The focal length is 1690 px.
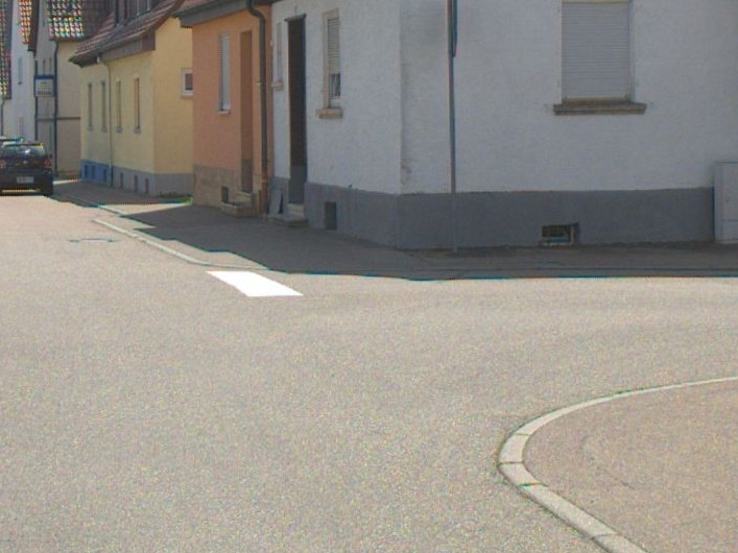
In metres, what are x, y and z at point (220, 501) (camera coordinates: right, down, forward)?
(-0.64, 0.92, 7.31)

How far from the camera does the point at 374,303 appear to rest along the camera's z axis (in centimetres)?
1526

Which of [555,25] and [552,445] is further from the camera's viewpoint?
[555,25]

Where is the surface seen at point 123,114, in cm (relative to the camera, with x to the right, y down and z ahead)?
(-693, -435, 4713)

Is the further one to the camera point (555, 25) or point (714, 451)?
point (555, 25)

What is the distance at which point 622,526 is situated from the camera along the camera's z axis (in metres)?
7.03

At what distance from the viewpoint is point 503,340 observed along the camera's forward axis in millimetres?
12860

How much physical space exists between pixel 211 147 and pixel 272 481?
26368 mm

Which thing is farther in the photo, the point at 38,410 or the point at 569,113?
the point at 569,113

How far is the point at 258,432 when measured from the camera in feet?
29.7

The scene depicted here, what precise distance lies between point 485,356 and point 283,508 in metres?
5.05

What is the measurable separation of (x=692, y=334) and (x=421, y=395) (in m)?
3.79

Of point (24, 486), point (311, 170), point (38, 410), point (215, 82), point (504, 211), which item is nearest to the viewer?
point (24, 486)

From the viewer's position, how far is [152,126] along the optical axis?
135 ft

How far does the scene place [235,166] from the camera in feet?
103

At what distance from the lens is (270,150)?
28505 millimetres

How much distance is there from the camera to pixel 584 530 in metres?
7.14

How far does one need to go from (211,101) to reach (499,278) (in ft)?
54.5

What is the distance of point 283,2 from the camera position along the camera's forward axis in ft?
90.4

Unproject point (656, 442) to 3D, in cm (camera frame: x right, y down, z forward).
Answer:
(147, 81, 893)

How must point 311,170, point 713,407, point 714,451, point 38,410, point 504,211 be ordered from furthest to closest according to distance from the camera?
point 311,170, point 504,211, point 713,407, point 38,410, point 714,451

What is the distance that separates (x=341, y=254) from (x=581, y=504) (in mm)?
13736

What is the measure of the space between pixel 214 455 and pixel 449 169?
1366cm
